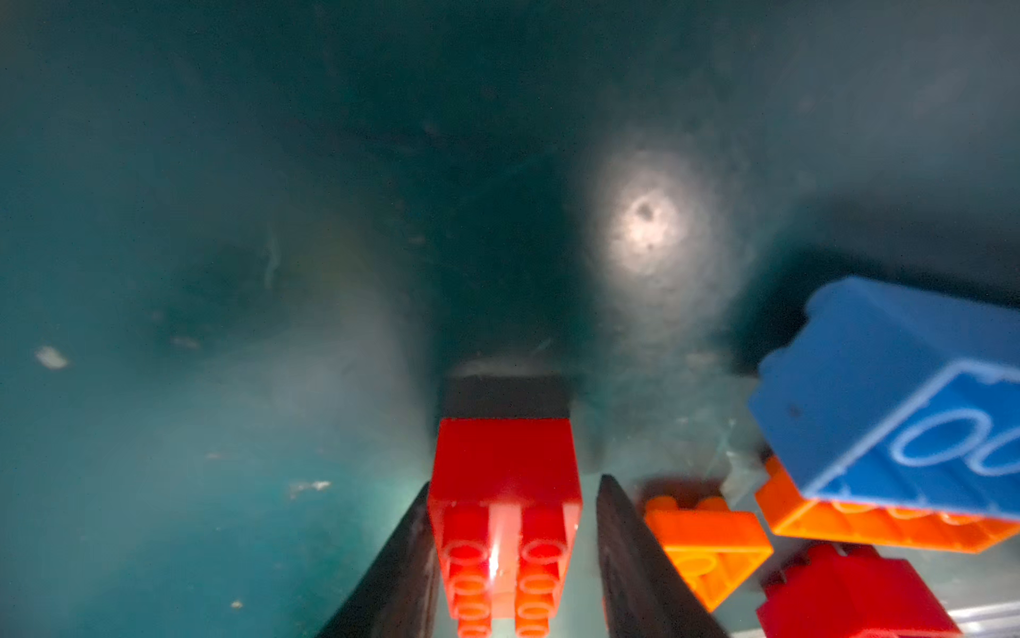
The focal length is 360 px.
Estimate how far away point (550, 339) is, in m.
0.076
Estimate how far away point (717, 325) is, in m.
0.075
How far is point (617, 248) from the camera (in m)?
0.065
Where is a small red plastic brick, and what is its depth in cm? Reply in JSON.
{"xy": [858, 594], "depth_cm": 11.1}
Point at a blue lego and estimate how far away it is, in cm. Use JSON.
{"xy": [883, 404], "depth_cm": 5.4}
